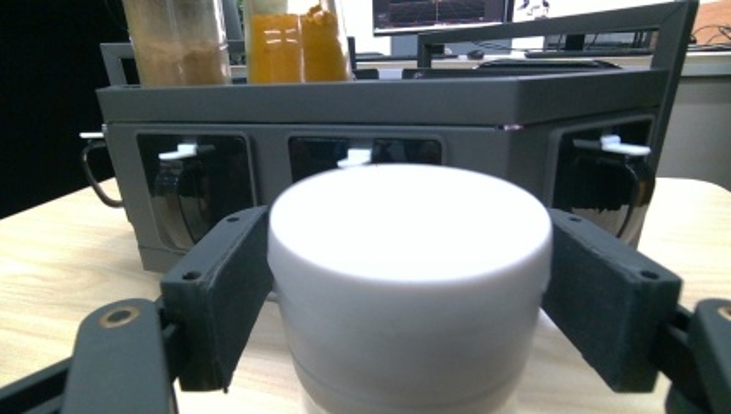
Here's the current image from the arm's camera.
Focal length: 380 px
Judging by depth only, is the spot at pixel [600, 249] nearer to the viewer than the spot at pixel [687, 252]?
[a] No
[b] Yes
b
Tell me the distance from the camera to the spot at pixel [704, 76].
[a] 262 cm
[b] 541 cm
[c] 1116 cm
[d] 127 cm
d
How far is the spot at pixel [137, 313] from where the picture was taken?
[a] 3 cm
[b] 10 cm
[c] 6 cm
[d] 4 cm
c
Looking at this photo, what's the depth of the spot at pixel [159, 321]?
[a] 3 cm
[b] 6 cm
b
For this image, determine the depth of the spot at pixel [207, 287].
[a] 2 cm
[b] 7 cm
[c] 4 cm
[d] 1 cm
b
